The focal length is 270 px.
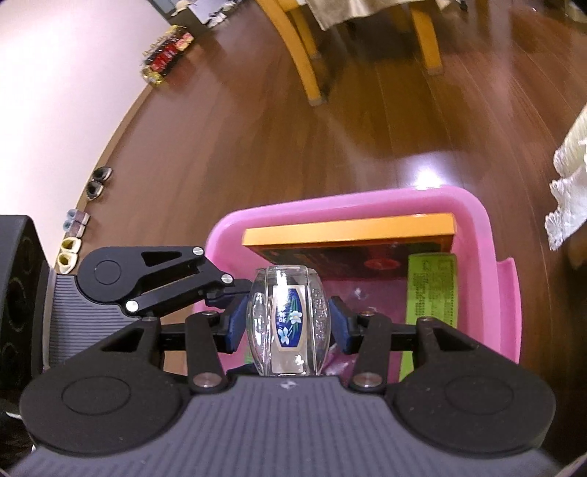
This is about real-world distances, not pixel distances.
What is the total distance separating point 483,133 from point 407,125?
19.8 centimetres

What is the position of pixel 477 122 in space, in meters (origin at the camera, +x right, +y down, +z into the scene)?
(0.455, -0.274, 0.503)

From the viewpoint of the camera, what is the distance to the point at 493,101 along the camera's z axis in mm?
498

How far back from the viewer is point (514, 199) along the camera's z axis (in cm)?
40.1

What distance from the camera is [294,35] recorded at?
570 mm

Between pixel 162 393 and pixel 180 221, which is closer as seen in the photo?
pixel 162 393

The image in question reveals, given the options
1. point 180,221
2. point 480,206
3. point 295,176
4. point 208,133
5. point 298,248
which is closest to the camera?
point 480,206

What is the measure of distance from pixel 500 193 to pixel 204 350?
0.58 m

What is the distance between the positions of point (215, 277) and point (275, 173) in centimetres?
60.7

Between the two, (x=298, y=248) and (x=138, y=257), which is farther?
(x=298, y=248)

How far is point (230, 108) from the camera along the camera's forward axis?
106.3cm

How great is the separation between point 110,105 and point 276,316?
258.7 centimetres

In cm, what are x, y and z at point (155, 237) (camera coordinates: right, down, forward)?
(-48.7, 0.5, 91.3)

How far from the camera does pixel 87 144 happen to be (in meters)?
1.65

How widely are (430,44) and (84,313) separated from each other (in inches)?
33.93

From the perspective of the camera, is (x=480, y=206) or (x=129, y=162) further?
(x=129, y=162)

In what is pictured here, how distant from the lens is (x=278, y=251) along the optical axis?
23.9 centimetres

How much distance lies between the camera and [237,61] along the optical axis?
1348mm

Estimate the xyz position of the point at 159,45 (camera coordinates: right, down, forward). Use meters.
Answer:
(-1.375, -2.013, 2.116)

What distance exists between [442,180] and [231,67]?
4.496ft

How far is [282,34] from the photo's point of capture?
1.861ft

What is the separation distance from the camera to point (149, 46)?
2.12 metres

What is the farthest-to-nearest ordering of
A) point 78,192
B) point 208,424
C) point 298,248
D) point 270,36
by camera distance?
point 78,192
point 270,36
point 298,248
point 208,424
